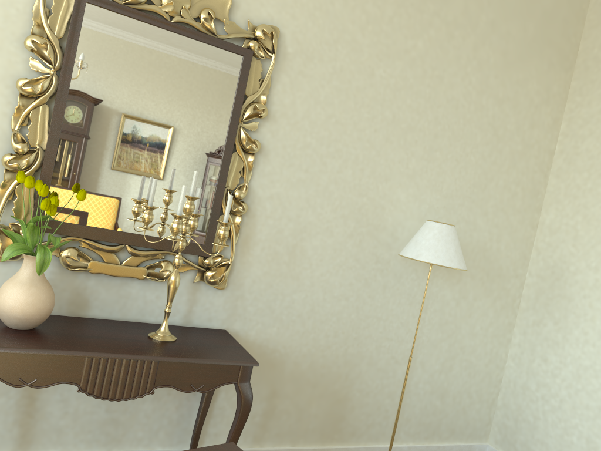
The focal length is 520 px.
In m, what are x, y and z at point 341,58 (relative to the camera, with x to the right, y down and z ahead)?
(0.22, -0.91, 2.84)

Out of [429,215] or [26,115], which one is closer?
[26,115]

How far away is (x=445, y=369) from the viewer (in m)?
3.46

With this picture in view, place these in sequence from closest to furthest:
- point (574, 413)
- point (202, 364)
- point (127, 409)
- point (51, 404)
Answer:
point (202, 364), point (51, 404), point (127, 409), point (574, 413)

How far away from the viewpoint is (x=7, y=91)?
219 centimetres

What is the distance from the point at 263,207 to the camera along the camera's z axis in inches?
109

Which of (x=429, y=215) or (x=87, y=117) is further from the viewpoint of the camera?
(x=429, y=215)

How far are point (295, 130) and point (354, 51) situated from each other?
0.57 m

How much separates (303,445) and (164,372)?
1314mm

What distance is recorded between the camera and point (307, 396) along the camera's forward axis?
302 cm

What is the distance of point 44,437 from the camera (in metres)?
2.43

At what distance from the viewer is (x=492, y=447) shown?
12.1 feet

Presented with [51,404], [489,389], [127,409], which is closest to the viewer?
[51,404]

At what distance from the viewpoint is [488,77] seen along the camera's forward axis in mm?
3307

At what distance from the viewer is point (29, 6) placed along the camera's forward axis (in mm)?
2187

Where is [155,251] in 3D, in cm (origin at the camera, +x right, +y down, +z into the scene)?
(-70, 12, 250)

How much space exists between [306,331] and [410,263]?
79 centimetres

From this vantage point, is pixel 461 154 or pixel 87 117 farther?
pixel 461 154

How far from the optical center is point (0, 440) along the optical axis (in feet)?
7.70

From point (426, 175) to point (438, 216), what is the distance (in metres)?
0.28

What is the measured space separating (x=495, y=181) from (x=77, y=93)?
2.56 m

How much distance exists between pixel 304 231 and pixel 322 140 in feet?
1.67

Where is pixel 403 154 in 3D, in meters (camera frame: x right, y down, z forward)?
(0.61, -0.42, 3.10)
